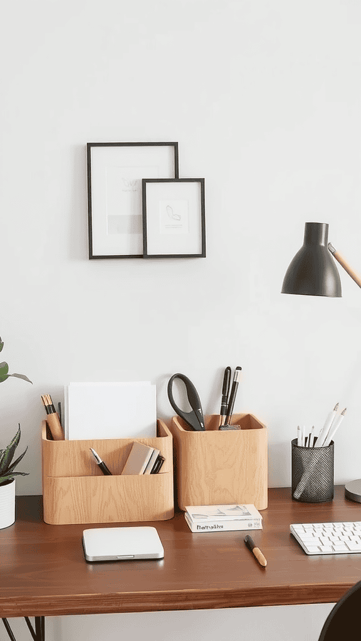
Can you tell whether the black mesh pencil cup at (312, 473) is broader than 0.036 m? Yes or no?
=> yes
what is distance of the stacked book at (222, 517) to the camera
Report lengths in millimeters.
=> roughly 1609 mm
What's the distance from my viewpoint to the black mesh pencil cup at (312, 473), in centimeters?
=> roughly 171.2 cm
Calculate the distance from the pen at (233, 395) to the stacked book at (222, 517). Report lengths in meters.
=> roughly 0.261 m
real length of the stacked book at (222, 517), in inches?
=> roughly 5.1 in
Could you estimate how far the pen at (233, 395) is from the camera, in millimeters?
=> roughly 1781 mm
